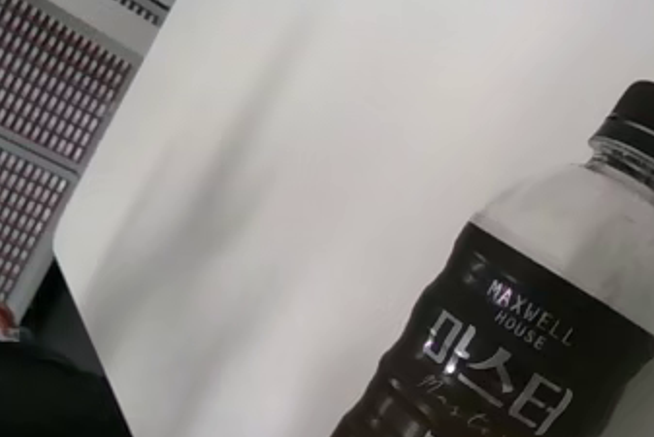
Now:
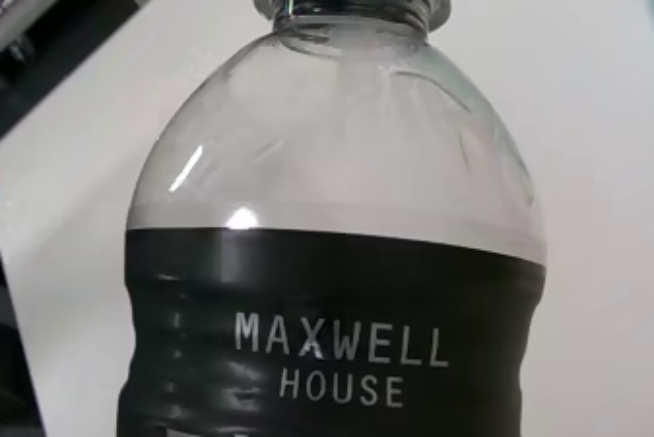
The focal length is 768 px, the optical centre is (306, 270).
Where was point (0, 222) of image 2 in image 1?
[69, 269]
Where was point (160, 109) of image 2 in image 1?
[164, 127]
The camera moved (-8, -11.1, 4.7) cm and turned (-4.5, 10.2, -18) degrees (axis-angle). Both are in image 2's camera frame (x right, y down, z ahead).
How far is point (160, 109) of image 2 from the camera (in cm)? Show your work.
Same point in image 1: (164, 127)
Lens distortion: small
With the camera's turn undone = (164, 127) rotated by (4.5, -10.2, 18) degrees = (80, -6)
Disparity in y = -6 - 109 = -115 px
Pixels from centre = -6 - 270 = -276 px
Depth = (focal length × move down - pixels from centre × move ahead) / disparity = (768 × (-11.1) - (-276) × 4.7) / (-115) = (-8524.8 - (-1297.2)) / (-115) = -7227.6 / (-115) = 62.8 cm
